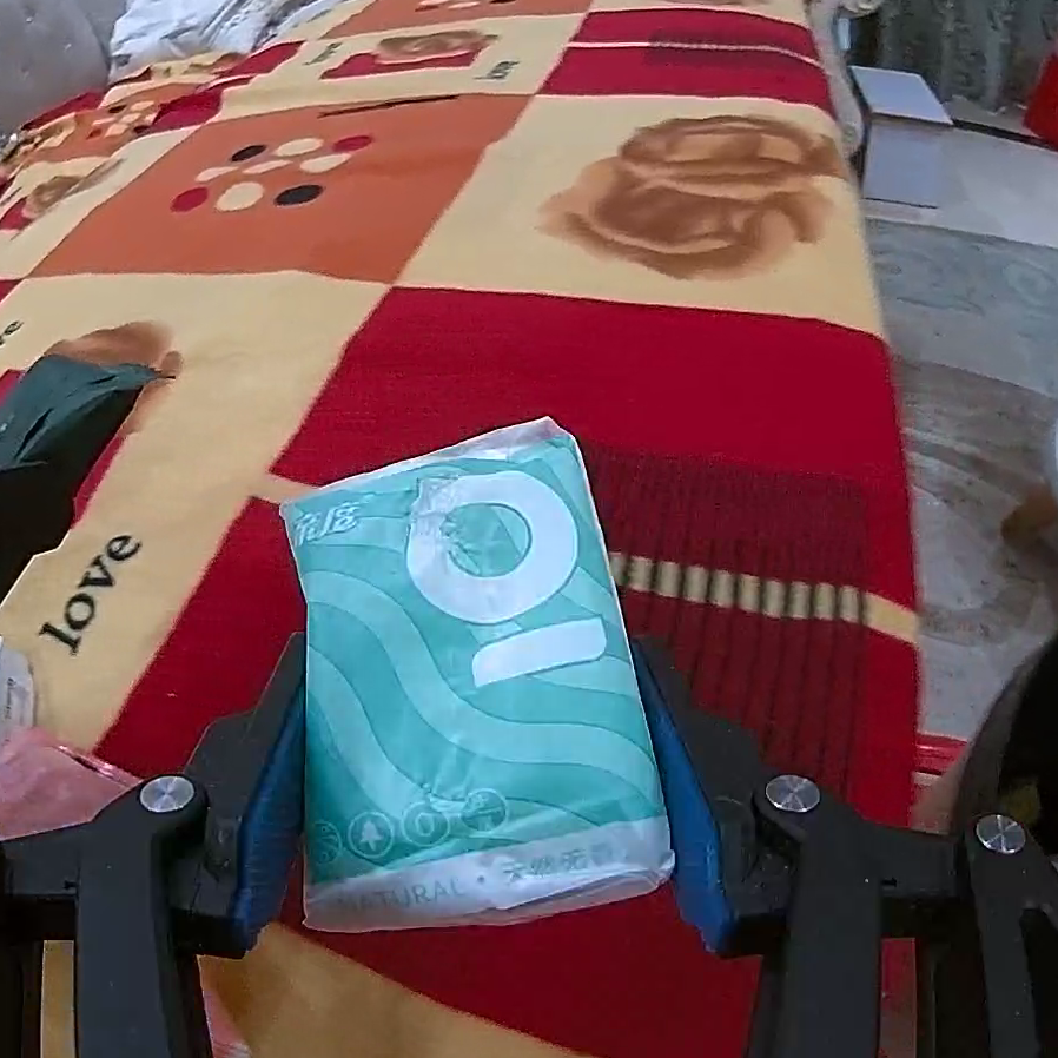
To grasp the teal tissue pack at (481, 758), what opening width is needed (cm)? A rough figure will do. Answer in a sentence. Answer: I'd put it at 5 cm.
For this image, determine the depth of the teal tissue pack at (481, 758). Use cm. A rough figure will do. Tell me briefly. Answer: Close to 9 cm.
